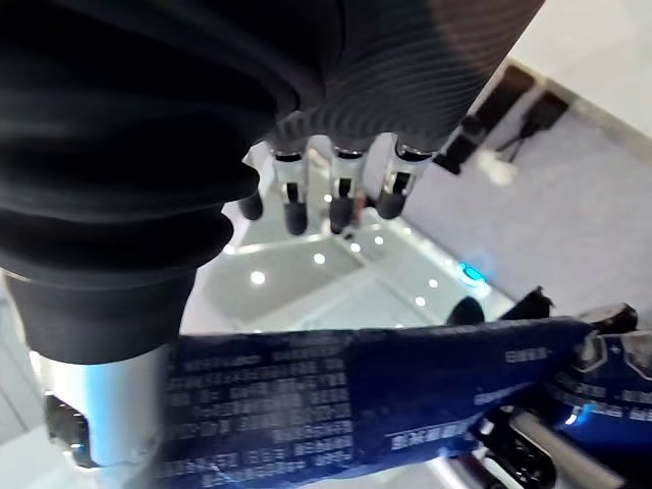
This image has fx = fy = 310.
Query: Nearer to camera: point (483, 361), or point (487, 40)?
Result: Should be point (487, 40).
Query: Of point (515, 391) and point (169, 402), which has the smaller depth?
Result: Looks like point (169, 402).
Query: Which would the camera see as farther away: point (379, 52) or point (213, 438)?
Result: Point (213, 438) is the more distant one.
